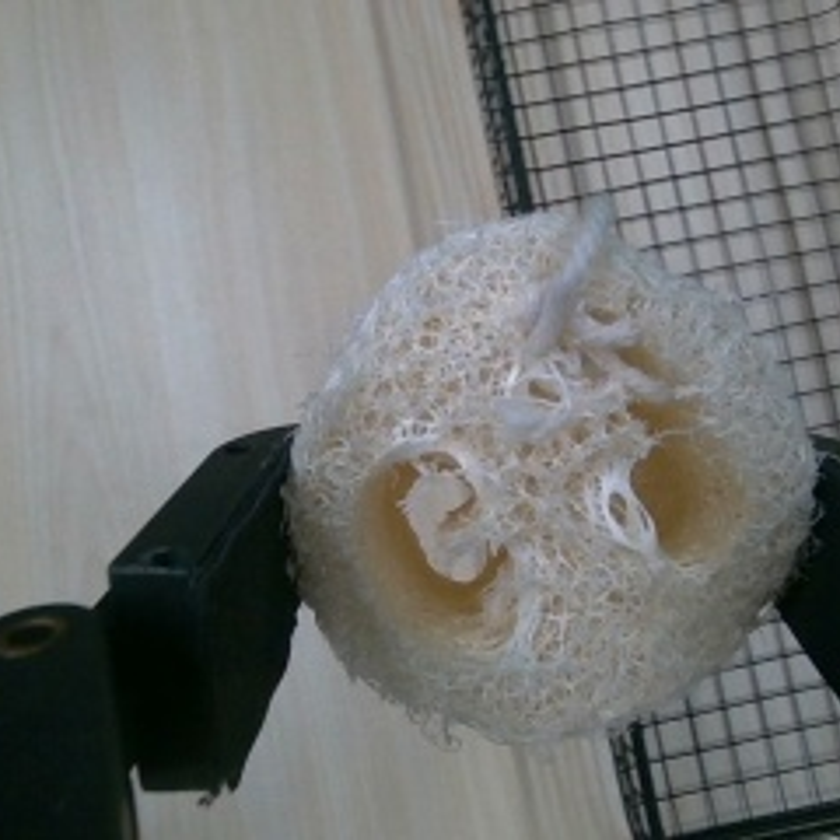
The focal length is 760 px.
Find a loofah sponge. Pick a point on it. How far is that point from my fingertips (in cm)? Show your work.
Where the fingertips would meet: at (524, 464), depth ≈ 11.2 cm
Loofah sponge: at (554, 467), depth ≈ 7.8 cm
Forward = object depth - fingertip depth = 7.8 - 11.2 = -3.4 cm
Right of the fingertips ≈ 0.0 cm
Down from the fingertips ≈ -0.2 cm
Total distance = √(forward² + right² + down²) = √((-3.4)² + 0.0² + (-0.2)²) = 3.4 cm
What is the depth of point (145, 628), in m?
0.07
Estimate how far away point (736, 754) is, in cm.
27.2
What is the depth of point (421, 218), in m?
0.29
